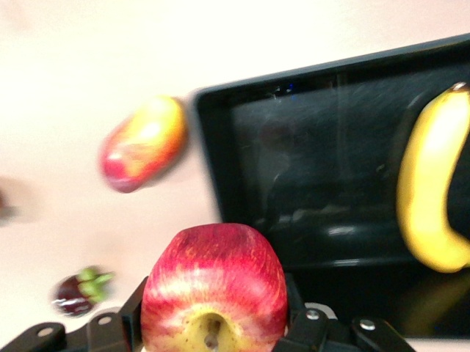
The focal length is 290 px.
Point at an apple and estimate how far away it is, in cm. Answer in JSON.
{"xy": [212, 294], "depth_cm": 11.4}
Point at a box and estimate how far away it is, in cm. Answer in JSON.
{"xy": [294, 169], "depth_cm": 31.0}
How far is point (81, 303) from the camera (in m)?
0.39
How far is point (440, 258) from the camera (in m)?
0.29
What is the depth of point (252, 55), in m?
0.28
